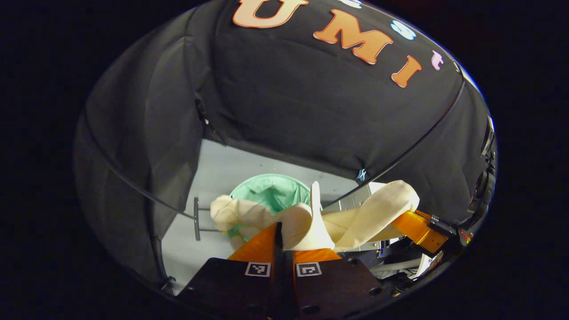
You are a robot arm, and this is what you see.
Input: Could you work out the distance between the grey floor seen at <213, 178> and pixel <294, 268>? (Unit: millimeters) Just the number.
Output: 980
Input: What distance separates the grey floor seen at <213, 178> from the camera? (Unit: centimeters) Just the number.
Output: 91.1
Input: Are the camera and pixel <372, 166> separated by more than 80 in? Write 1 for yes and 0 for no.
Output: 0
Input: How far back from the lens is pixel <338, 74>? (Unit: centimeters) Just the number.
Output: 57.1
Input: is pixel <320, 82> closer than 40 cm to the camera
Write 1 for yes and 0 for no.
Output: 0
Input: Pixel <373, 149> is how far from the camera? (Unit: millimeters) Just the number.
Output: 880
